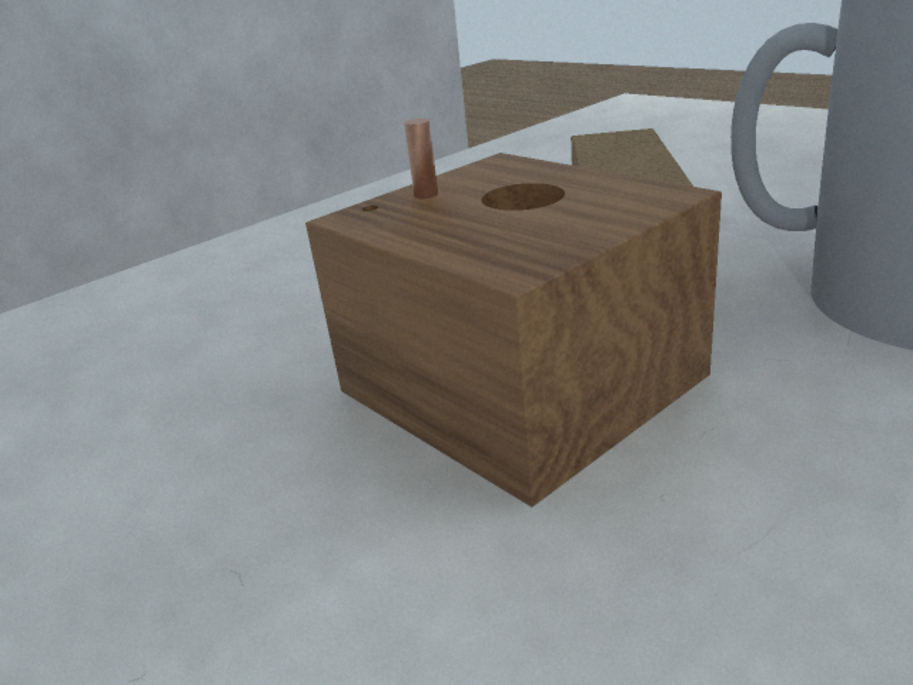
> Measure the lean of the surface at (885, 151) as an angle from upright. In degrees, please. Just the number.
1
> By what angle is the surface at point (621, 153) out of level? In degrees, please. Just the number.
0
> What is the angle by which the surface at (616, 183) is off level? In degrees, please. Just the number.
0
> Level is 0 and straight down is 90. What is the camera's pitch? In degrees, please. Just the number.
29
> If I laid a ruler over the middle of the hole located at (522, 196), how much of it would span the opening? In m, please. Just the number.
0.029
